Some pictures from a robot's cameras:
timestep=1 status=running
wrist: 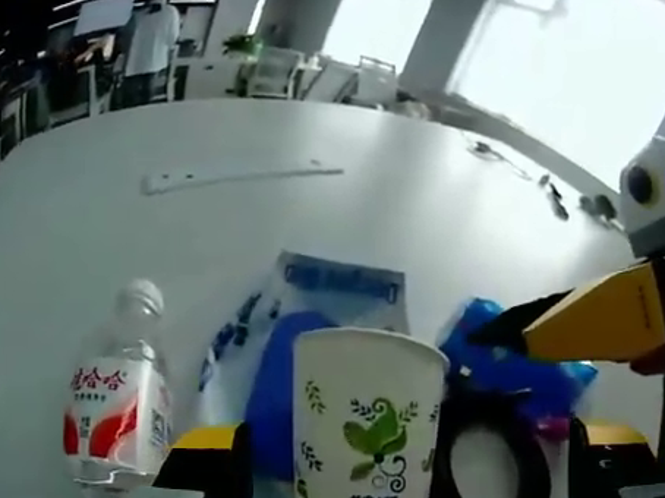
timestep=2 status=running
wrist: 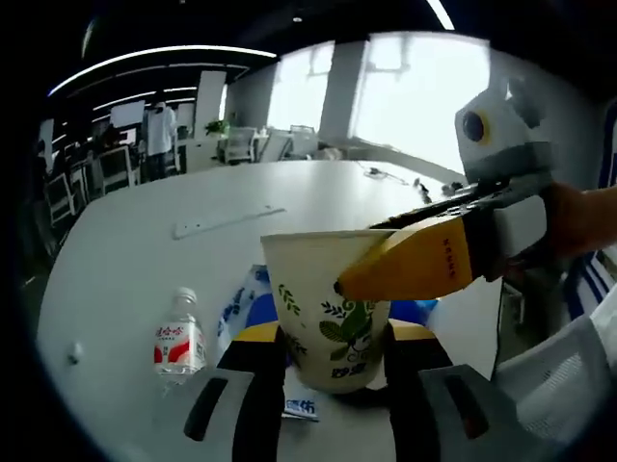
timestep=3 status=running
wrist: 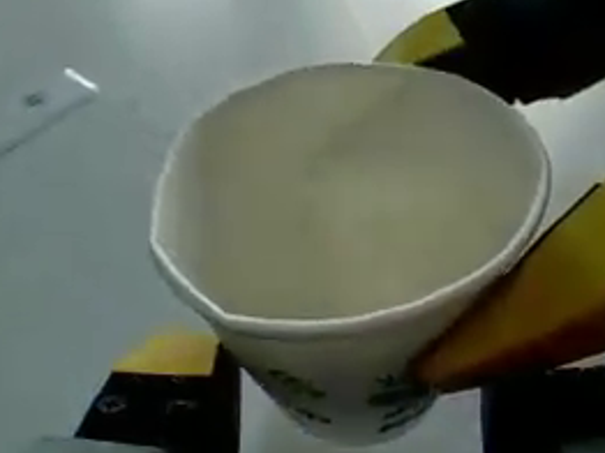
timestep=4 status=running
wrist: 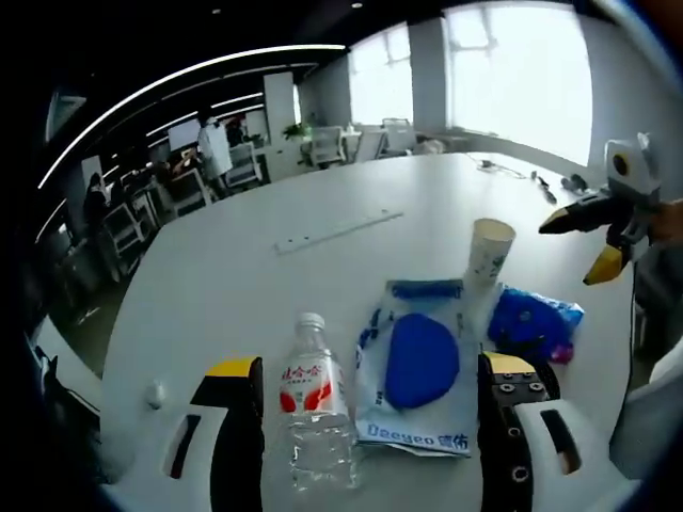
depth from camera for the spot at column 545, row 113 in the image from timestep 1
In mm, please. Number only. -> 1779
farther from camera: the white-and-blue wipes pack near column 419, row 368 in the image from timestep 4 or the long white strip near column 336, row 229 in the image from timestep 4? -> long white strip
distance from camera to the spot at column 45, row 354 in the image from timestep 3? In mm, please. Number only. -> 172
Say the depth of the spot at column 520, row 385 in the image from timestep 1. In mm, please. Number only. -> 182
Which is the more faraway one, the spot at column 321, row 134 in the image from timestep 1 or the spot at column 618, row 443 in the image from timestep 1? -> spot at column 321, row 134 in the image from timestep 1
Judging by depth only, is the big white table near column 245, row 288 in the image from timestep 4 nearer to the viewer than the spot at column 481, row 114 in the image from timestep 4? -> Yes
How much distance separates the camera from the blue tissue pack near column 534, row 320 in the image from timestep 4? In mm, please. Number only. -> 215
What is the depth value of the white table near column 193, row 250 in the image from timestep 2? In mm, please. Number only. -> 324
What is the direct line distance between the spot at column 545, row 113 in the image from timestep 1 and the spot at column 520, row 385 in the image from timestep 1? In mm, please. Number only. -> 2422
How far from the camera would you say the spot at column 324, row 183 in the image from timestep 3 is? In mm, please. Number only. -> 104
